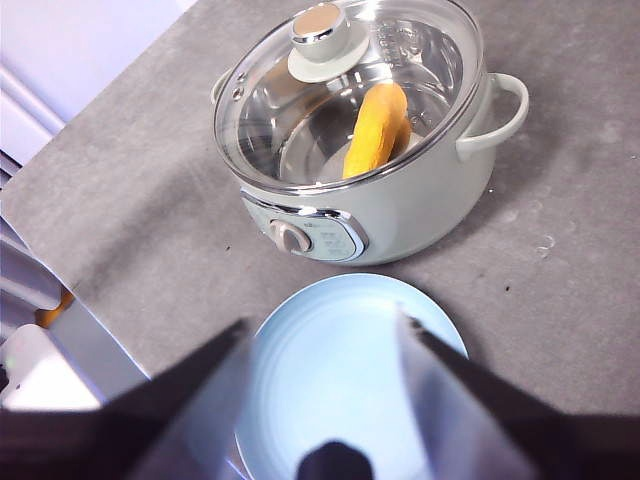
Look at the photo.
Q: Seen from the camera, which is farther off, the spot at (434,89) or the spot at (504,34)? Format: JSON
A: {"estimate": "spot at (504,34)"}
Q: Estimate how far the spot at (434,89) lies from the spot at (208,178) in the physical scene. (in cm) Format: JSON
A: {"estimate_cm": 30.8}
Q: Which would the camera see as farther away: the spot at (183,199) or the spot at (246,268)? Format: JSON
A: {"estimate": "spot at (183,199)"}
